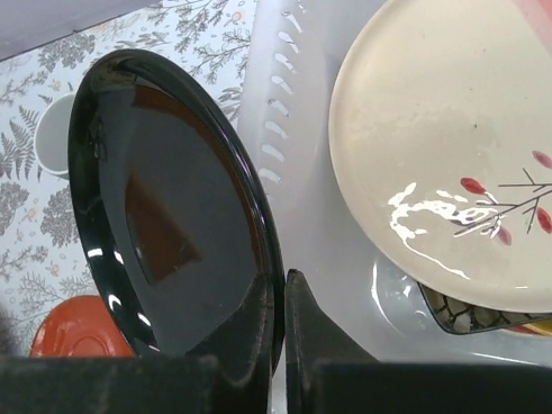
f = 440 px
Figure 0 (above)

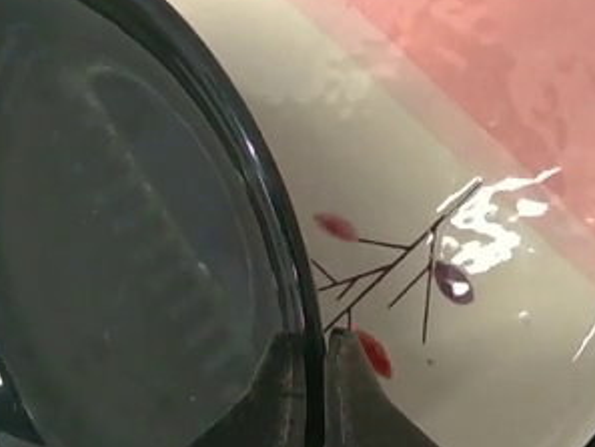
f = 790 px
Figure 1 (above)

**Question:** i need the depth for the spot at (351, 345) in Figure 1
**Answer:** That's 5.2 inches.

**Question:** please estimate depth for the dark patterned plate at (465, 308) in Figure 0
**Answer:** Somewhere near 9.7 inches.

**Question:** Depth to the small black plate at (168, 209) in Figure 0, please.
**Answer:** 7.6 inches, roughly.

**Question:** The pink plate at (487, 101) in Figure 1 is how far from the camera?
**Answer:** Estimated at 7.4 inches.

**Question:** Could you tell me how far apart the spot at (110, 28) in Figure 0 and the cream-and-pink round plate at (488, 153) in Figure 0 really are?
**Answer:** Around 16.2 inches.

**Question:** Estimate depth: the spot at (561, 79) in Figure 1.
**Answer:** Somewhere near 7.1 inches.

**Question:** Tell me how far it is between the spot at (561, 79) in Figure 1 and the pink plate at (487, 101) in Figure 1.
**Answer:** Approximately 0.7 inches.

